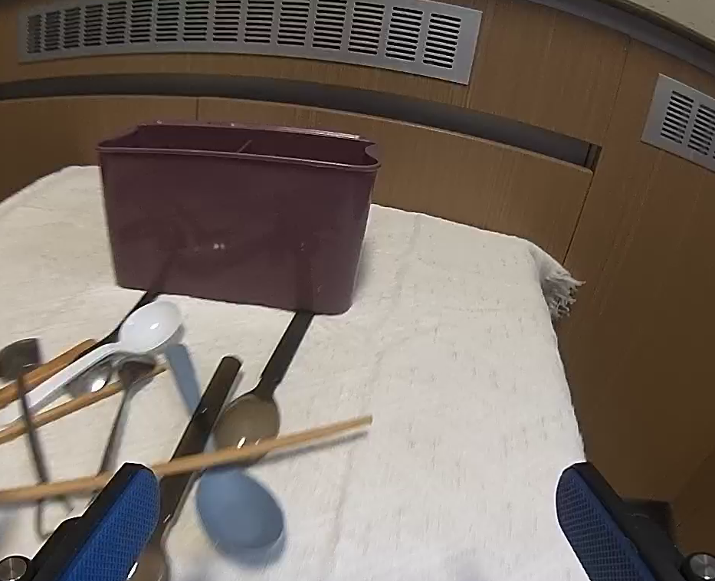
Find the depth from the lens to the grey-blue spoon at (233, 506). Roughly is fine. 18 cm
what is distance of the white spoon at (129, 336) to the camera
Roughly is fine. 27 cm
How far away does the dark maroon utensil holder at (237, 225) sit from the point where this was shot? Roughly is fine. 29 cm
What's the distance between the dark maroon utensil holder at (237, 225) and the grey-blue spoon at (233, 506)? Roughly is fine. 17 cm
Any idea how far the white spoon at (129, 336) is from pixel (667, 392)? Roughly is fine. 67 cm
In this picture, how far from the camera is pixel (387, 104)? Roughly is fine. 47 cm
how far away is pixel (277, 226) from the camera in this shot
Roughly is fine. 29 cm
